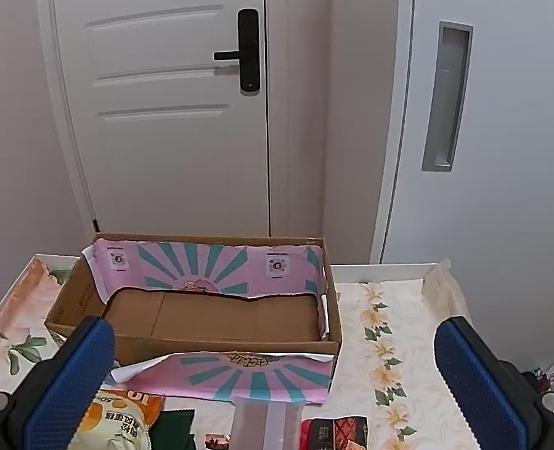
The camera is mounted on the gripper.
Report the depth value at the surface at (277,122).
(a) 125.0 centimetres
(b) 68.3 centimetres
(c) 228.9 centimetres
a

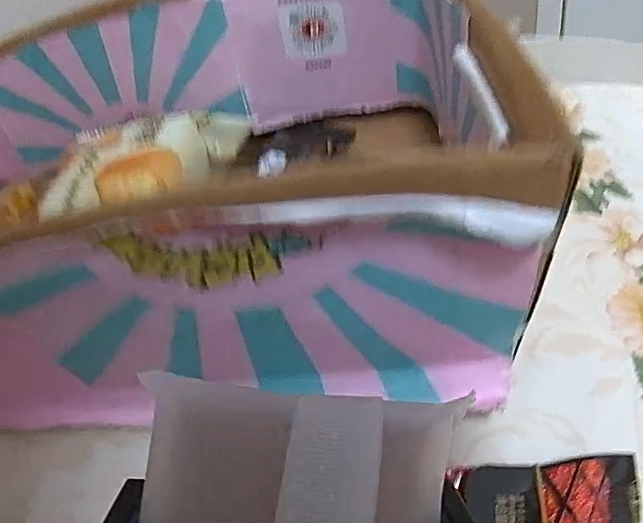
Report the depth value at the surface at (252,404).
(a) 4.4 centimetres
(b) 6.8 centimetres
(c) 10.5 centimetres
c

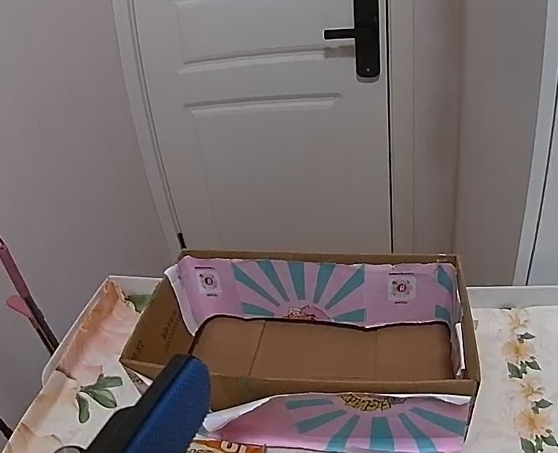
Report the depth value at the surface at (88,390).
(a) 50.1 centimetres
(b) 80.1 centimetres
a

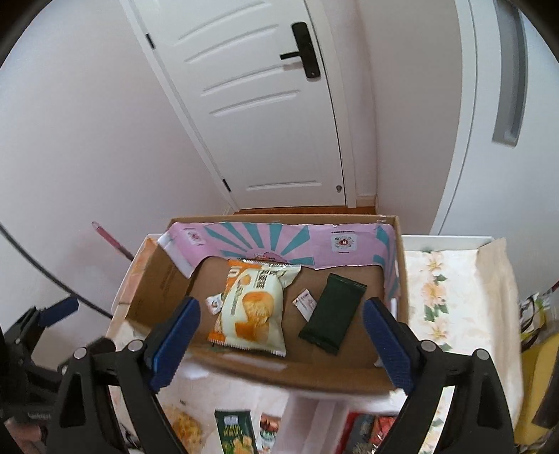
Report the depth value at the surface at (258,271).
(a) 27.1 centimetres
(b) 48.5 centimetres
a

